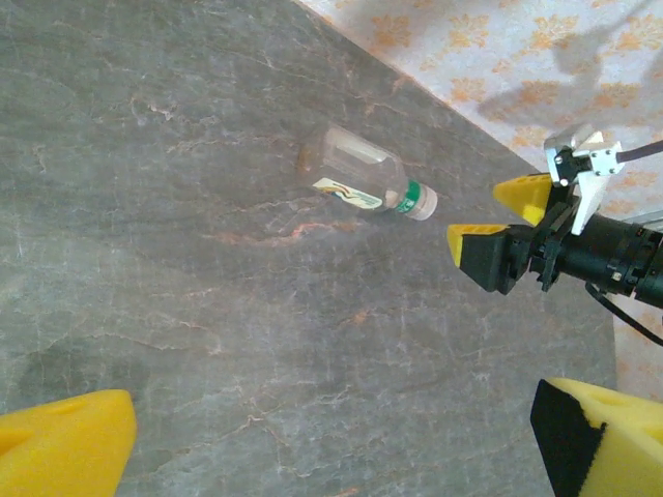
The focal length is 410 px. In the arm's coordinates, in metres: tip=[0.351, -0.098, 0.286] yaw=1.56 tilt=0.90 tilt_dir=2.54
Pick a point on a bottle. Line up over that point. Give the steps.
Bottle: pixel (357, 179)
Spot straight below the gripper: (133, 370)
Gap right in the image: about 0.185 m
Gap up in the image: about 0.185 m
Image right, in the arm's axes = (cos(yaw), sin(yaw)) = (cos(1.56), sin(1.56)) = (0.011, 1.000)
Image up, in the arm's axes = (-sin(yaw), cos(yaw)) = (-1.000, 0.011)
Move = gap right * image right + gap up * image up = 0.185 * (0.011, 1.000) + 0.185 * (-1.000, 0.011) = (-0.183, 0.187) m
Target = tip + move = (0.351, -0.098) + (-0.183, 0.187) = (0.168, 0.089) m
Distance to move = sqrt((-0.183)^2 + 0.187^2) = 0.262 m
Already lined up (within 0.02 m)? 0.262 >= 0.02, so no
